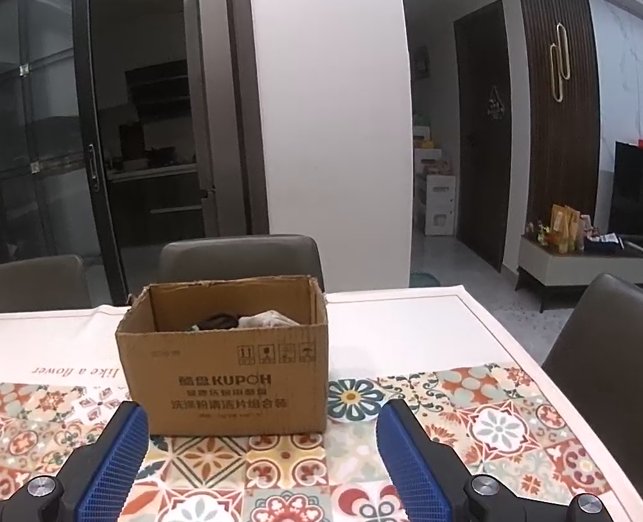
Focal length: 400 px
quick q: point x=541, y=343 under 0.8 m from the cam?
No.
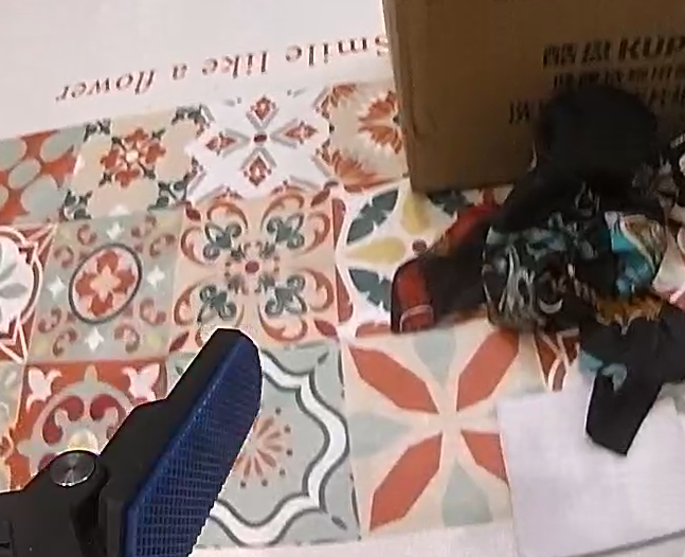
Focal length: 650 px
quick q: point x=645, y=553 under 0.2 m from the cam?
No.
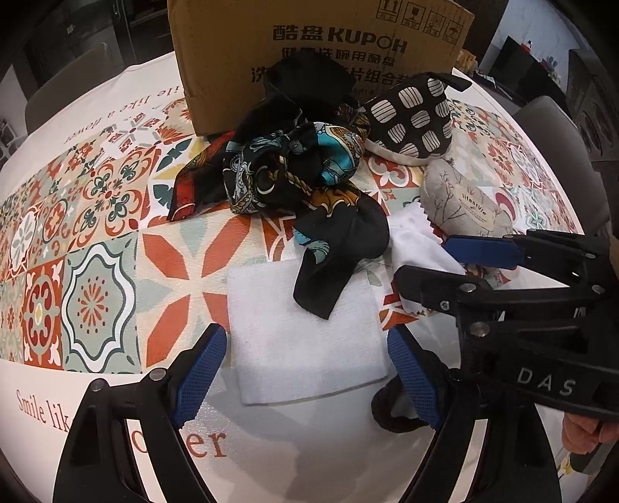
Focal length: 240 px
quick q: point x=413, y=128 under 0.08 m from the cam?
No.
